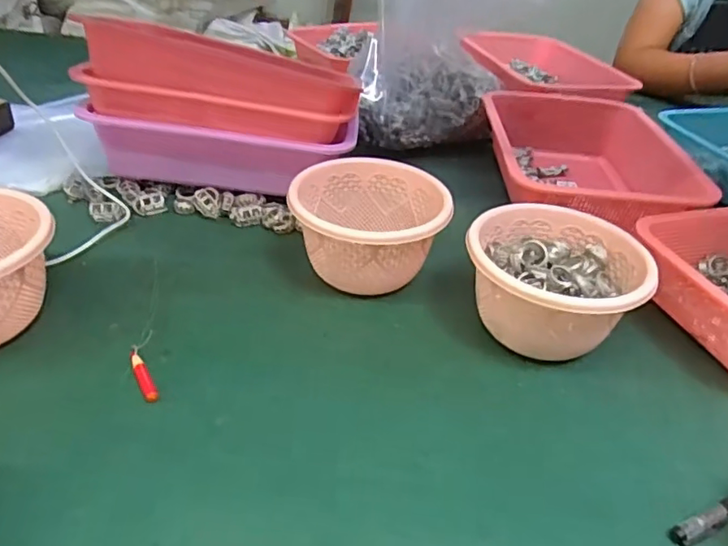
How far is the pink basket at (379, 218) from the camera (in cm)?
54.8
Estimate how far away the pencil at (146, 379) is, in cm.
43.4
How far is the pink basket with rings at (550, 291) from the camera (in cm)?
49.7
